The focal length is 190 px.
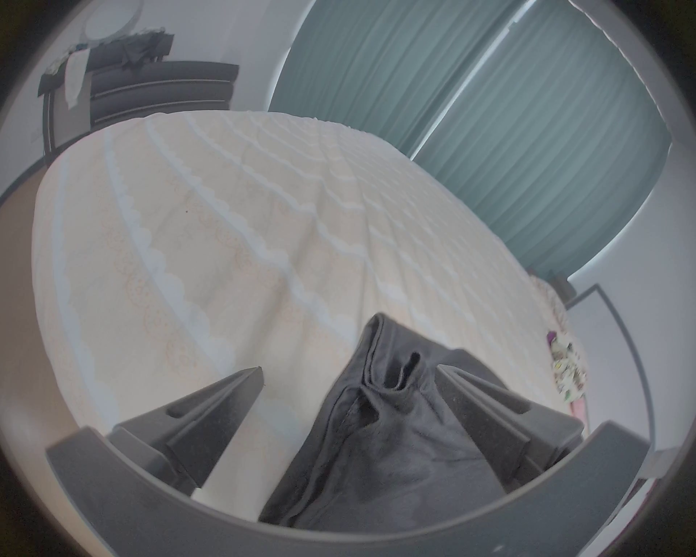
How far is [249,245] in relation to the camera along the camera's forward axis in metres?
0.145

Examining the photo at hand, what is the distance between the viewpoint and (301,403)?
0.099 meters

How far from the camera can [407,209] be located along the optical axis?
1.232ft

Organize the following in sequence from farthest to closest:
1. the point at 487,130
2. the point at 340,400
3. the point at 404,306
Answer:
1. the point at 487,130
2. the point at 404,306
3. the point at 340,400

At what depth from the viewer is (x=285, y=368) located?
4.24 inches

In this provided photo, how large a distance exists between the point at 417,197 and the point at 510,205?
1339mm

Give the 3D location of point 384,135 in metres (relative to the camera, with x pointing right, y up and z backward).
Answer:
(0.298, 1.147, -1.266)

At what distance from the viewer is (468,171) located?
1.160m

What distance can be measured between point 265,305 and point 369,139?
3.185 ft

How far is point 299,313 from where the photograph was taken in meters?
0.135

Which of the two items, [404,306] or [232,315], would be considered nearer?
[232,315]

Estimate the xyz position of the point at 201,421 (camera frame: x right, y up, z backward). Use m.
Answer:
(-0.048, -0.047, -0.042)

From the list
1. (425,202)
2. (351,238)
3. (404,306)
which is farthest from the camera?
(425,202)

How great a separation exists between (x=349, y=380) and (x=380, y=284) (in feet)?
0.343

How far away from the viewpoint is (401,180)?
522 mm

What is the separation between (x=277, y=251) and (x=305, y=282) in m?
0.037

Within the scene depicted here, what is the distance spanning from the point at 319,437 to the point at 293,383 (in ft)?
0.119

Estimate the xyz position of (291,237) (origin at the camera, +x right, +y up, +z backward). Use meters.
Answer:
(-0.053, 0.040, -0.173)

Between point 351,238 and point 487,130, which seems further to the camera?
point 487,130

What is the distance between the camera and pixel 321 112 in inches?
52.55

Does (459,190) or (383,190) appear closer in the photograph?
(383,190)

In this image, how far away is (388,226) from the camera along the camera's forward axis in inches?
11.05

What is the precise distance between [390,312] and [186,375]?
166 mm
